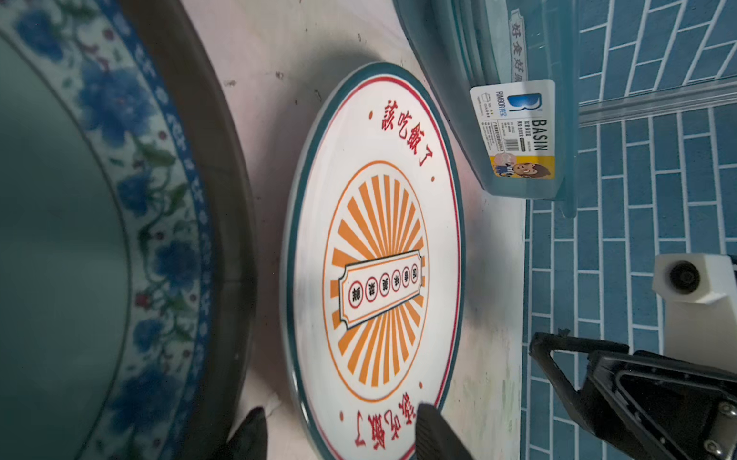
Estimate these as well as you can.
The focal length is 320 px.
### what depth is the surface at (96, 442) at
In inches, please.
2.4 in.

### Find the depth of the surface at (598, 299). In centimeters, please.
Its depth is about 69.2 cm.

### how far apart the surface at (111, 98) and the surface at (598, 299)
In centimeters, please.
About 82.9 cm.

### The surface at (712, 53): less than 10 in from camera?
no

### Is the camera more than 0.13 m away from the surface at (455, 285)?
yes

